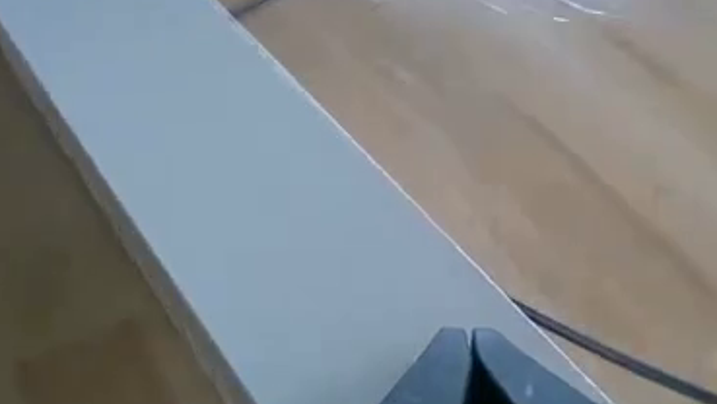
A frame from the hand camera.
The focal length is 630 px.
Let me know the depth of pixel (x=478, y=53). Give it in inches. ~9.7 in
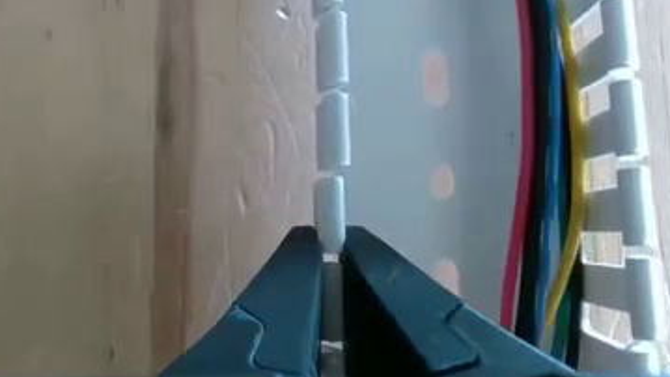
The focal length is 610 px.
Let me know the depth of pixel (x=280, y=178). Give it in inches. ~6.0 in
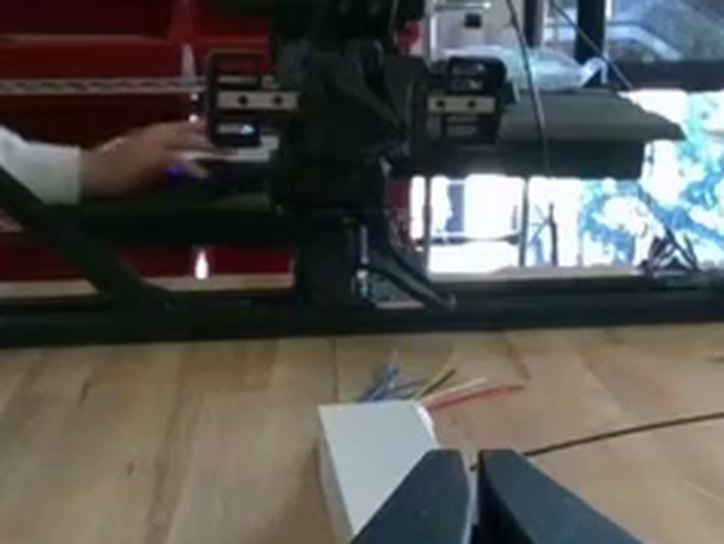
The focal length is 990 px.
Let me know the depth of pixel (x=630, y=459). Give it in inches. ~21.6 in
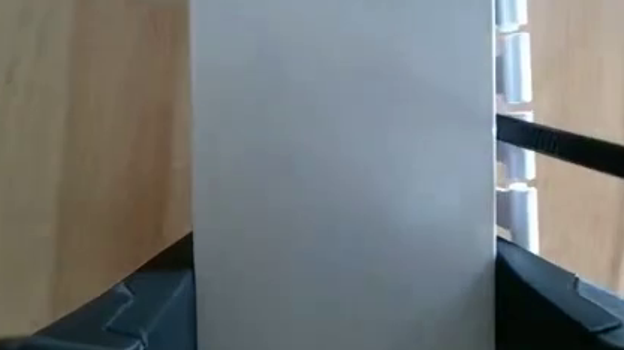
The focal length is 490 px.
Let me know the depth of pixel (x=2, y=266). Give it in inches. ~5.1 in
